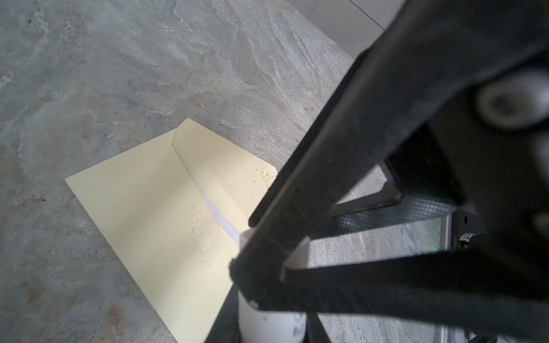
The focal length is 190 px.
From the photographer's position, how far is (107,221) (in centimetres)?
16.5

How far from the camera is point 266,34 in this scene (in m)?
0.368

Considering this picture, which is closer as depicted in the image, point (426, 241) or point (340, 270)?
point (340, 270)

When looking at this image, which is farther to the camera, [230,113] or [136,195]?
[230,113]

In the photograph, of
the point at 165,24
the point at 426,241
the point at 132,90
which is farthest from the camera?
the point at 426,241

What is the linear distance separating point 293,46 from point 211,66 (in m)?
0.178

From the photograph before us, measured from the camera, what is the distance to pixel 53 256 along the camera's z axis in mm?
144

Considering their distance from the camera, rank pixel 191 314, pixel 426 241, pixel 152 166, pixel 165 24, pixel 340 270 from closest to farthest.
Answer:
pixel 340 270, pixel 191 314, pixel 152 166, pixel 165 24, pixel 426 241

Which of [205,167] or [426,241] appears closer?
[205,167]

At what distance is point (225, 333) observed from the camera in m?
0.060

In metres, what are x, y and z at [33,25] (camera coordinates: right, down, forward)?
(-0.274, -0.156, 0.214)

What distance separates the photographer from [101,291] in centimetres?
14.7

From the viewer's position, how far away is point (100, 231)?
16.0 centimetres

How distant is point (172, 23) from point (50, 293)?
332 millimetres

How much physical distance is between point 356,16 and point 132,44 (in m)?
0.454

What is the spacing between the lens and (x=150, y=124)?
0.219 meters

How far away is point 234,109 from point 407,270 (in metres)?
0.262

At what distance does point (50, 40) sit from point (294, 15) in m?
0.402

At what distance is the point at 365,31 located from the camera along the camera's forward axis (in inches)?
18.45

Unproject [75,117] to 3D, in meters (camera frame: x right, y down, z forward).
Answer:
(-0.206, -0.053, 0.192)

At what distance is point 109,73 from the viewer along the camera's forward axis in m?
0.224

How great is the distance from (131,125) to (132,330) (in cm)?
18.5

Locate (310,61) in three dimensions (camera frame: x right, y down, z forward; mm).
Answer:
(67, -195, 386)
